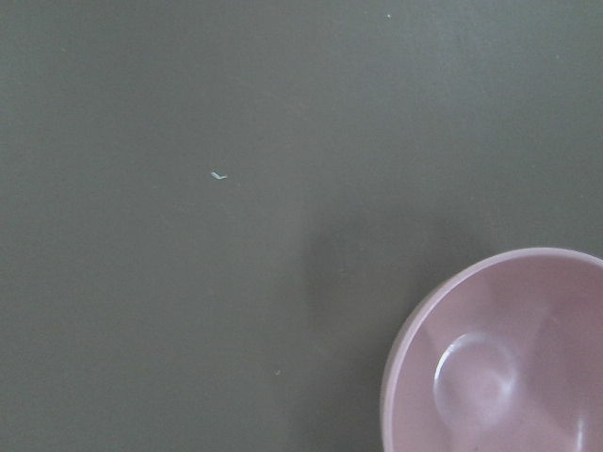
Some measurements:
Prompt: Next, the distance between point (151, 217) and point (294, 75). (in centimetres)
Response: 10.4

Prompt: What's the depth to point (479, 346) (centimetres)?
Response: 21.2

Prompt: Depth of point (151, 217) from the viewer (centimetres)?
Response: 21.5

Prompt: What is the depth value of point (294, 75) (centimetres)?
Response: 23.2

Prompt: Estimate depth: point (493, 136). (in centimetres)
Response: 24.0

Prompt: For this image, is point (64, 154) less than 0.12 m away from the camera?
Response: No.

